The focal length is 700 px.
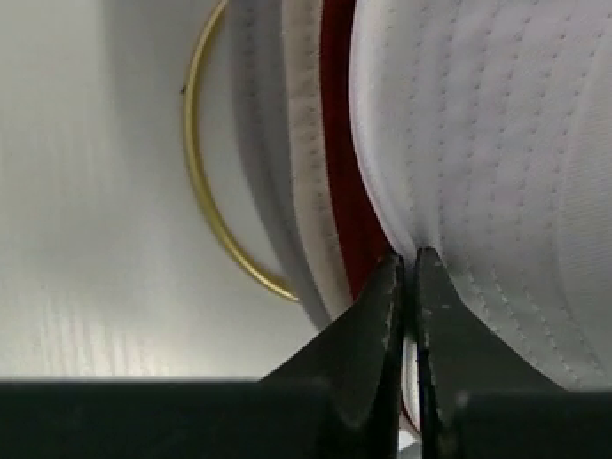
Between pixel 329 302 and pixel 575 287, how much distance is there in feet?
0.177

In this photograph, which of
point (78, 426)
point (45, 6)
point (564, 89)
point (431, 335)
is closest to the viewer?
point (78, 426)

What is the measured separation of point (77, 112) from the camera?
22.0 centimetres

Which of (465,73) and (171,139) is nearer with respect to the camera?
(465,73)

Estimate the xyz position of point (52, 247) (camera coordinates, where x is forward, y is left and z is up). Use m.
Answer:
(0.218, 0.073, -0.005)

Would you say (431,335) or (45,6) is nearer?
(431,335)

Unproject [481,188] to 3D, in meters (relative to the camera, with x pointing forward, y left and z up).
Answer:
(0.144, -0.037, 0.009)

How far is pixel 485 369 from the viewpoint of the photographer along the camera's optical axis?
83 mm

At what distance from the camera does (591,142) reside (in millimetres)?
136

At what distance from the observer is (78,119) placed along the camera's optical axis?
8.68 inches

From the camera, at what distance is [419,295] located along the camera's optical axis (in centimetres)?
11.5

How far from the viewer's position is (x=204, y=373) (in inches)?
9.85

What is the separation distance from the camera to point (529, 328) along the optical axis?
0.151m

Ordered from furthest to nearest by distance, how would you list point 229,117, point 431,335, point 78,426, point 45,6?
point 229,117 → point 45,6 → point 431,335 → point 78,426

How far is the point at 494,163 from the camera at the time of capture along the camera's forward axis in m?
0.142

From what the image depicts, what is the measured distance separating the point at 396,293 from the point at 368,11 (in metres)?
0.058

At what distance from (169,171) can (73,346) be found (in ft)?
0.201

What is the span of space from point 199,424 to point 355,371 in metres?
0.052

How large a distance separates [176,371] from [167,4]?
0.122 meters

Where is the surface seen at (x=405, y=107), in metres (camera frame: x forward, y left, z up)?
(0.142, -0.021, 0.025)

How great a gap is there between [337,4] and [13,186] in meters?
0.119

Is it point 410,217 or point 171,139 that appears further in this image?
point 171,139

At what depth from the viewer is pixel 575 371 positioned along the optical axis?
15.2cm
